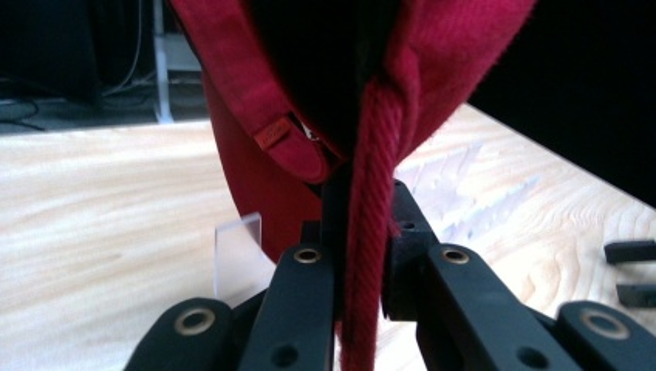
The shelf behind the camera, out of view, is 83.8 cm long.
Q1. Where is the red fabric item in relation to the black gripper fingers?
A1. Held between them

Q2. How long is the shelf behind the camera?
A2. 83.8 cm

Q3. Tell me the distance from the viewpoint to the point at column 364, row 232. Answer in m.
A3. 0.066

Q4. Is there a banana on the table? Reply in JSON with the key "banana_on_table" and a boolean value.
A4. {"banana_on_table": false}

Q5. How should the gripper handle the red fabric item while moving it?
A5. Keep a firm grip on the pinched edge and lift it slowly so the soft fabric doesn't slip or snag.

